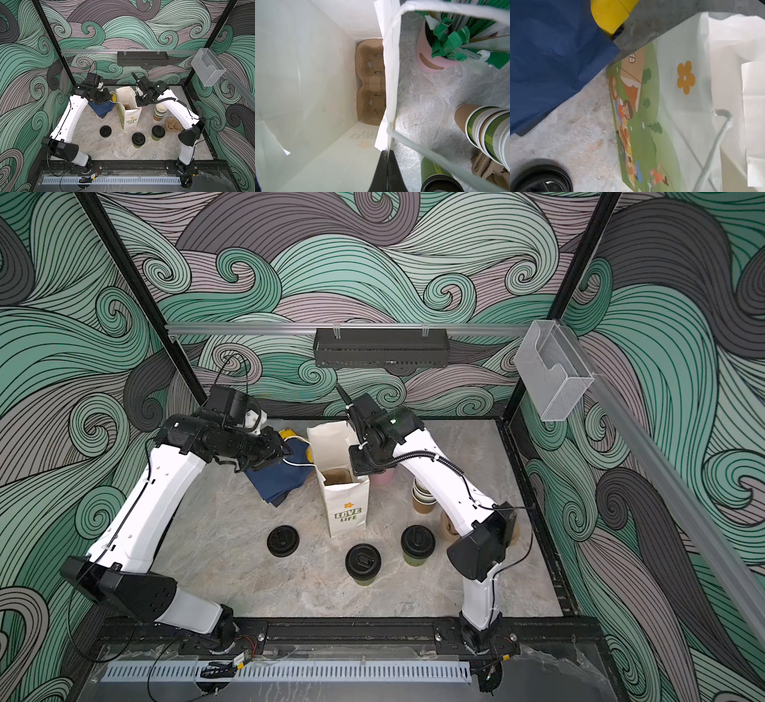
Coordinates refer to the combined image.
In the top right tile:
> Using depth, how far is the yellow sheet at (612, 4) from pixel (514, 177), in mm? Answer in JSON.
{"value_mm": 291}
> Looking at this photo, what's the depth of the yellow sheet at (612, 4), in mm? Answer in JSON.
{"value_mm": 321}
> depth of pixel (650, 138)
In mm, please. Answer in JSON.
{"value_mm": 217}
> Depth to pixel (642, 133), please. In mm, please. Answer in JSON.
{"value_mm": 239}
> So how far away from us is pixel (743, 127) in this picture, in mm? Answer in JSON.
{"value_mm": 223}
> Answer this for the image: pixel (539, 64) closer to the camera than pixel (554, 173)? Answer in JSON.
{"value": true}
> the depth at pixel (603, 191), in mm? Answer in JSON.
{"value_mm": 367}
> I want to know how far pixel (514, 177) is from the camera. In mm, please. Answer in JSON.
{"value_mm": 321}
